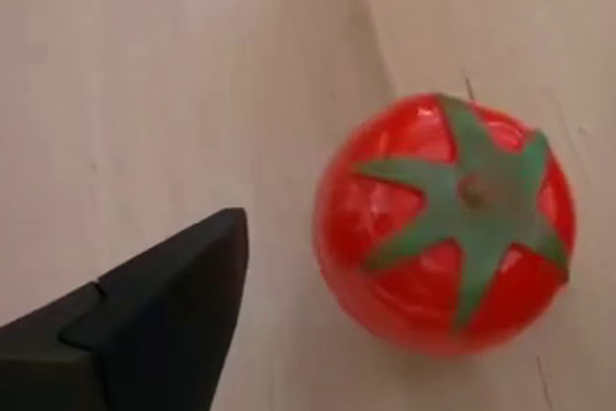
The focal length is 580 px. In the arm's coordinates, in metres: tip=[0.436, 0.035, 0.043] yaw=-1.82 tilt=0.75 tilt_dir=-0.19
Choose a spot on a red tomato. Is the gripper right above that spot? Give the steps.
Red tomato: pixel (445, 224)
Where the gripper would land: (446, 238)
Offset right in the image ≈ 0.000 m
Offset up in the image ≈ 0.001 m
Image right, in the arm's axes = (cos(yaw), sin(yaw)) = (cos(-1.82), sin(-1.82)) = (-0.247, -0.969)
Image up, in the arm's axes = (-sin(yaw), cos(yaw)) = (0.969, -0.247)
Move = offset right · image right + offset up · image up = 0.000 · (-0.247, -0.969) + 0.001 · (0.969, -0.247) = (0.001, 0.000) m
New position = tip + move = (0.436, 0.035) + (0.001, 0.000) = (0.437, 0.035) m
Length of the move = √(0.001² + 0.000²) = 0.001 m
Lined up (within 0.02 m)? 0.001 < 0.02, so yes
